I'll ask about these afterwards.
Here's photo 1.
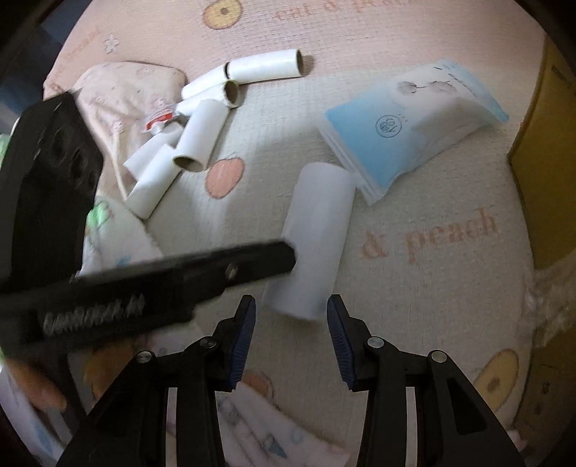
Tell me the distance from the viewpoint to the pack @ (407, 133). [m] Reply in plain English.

0.13 metres or so.

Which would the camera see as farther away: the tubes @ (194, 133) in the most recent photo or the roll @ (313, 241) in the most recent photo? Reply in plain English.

That would be the tubes.

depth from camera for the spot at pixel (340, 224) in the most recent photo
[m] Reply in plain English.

It's about 0.14 metres away.

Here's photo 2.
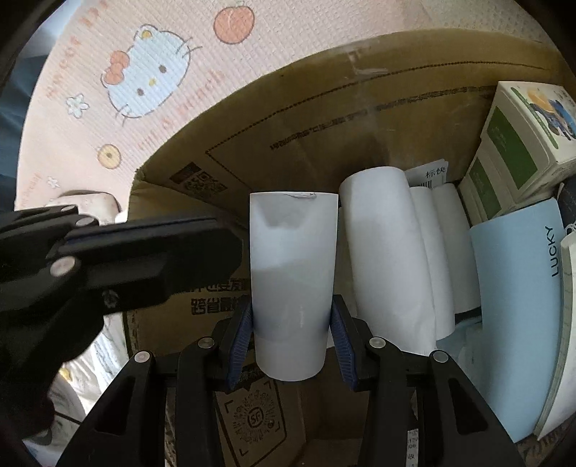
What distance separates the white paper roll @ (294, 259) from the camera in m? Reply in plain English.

That's 0.09 metres.

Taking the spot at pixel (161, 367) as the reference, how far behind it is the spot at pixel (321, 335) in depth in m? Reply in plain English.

I'd say 0.04 metres.

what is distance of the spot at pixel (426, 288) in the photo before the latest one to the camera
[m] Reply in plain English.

0.12 metres, roughly.

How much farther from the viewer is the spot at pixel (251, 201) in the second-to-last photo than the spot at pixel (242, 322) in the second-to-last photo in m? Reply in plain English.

Roughly 0.10 metres.

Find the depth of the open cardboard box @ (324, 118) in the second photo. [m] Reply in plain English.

Approximately 0.09 metres.

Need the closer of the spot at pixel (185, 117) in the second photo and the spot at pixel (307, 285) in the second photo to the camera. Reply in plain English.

Closer: the spot at pixel (307, 285) in the second photo

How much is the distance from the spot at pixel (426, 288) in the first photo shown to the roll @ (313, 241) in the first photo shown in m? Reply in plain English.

Best guess: 0.08 metres.

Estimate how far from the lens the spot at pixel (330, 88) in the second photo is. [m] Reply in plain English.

Estimated at 0.07 metres.

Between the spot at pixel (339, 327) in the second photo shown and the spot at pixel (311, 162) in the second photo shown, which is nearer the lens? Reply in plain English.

The spot at pixel (339, 327) in the second photo shown, it seems.

